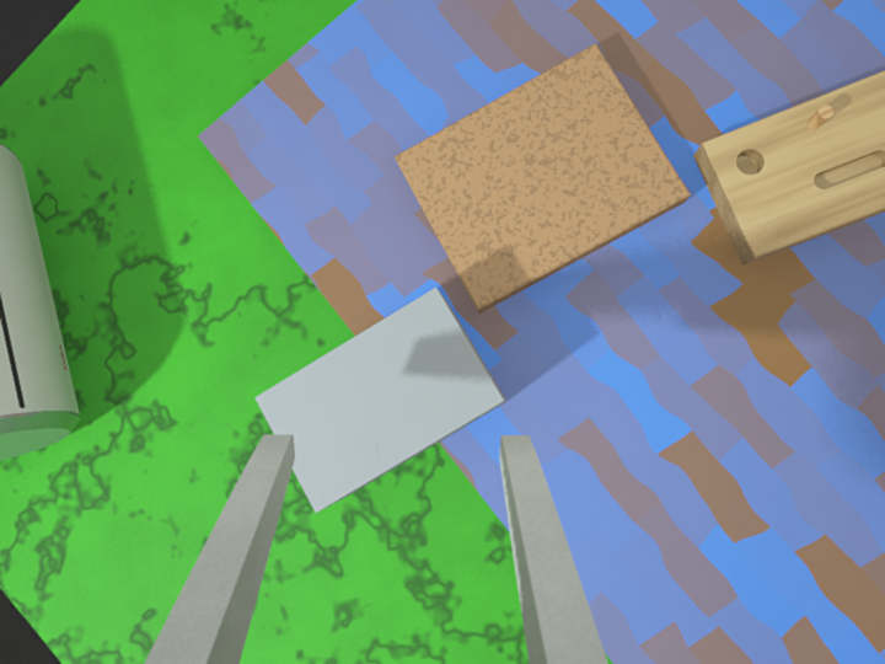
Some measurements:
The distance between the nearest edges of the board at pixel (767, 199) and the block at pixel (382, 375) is 10 centimetres.
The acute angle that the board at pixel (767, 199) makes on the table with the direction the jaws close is 20 degrees.
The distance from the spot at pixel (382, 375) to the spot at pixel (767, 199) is 14 centimetres.
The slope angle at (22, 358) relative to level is 77 degrees.
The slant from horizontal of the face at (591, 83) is 0 degrees.
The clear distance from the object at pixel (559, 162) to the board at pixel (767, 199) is 1 centimetre.
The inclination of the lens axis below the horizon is 80 degrees.
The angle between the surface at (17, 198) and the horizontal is 79 degrees.
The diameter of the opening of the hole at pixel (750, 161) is 1 centimetre.
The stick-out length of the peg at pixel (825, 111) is 1 centimetre.
